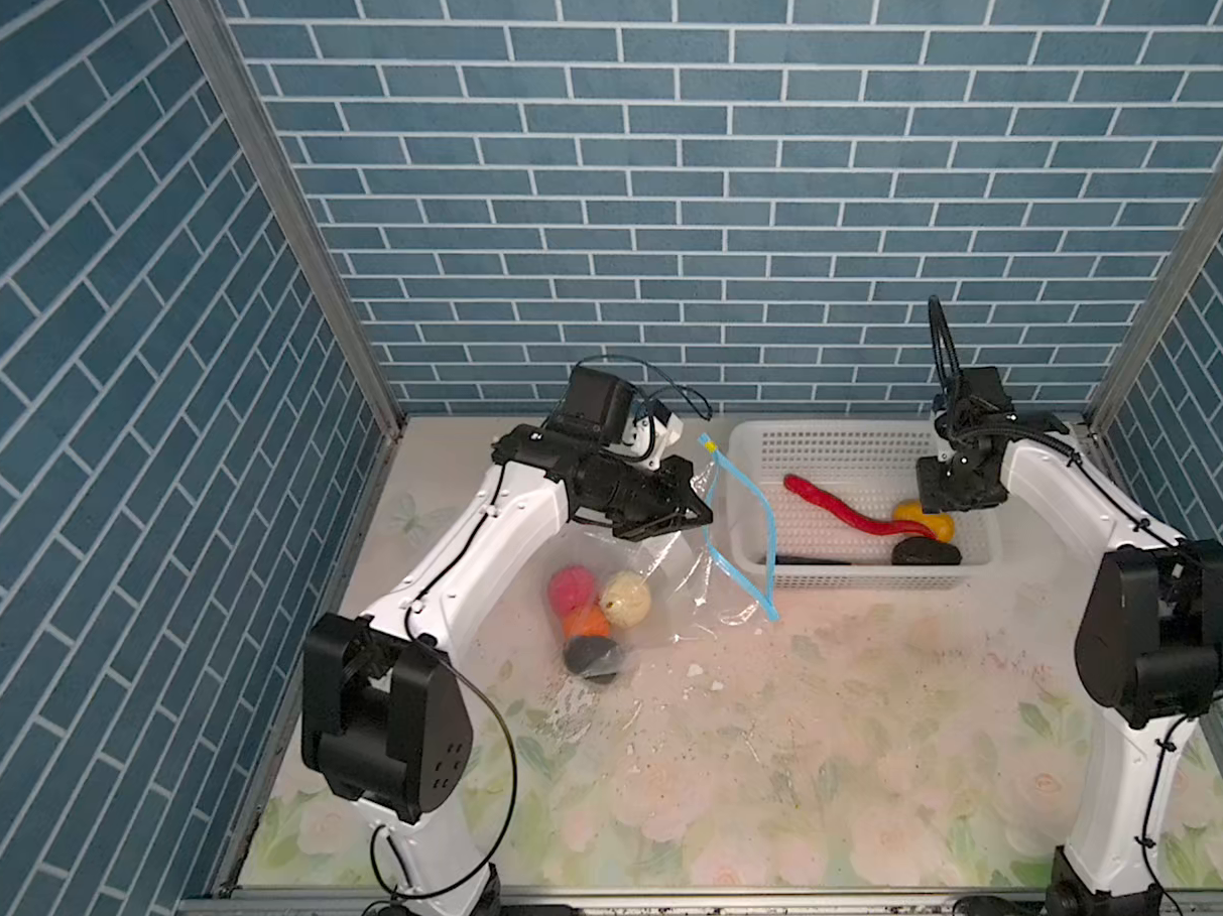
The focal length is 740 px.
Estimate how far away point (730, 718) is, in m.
0.911
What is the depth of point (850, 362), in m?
1.187
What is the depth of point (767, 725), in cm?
90.5
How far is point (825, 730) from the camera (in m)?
0.903
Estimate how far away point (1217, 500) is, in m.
0.987
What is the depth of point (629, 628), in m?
0.953
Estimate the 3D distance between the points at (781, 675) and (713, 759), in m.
0.138
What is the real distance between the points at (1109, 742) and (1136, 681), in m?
0.073
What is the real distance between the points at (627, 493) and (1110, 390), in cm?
88.7
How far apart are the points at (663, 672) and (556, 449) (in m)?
0.428
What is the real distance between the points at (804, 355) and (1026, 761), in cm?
65.2
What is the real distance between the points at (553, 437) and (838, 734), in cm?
52.0
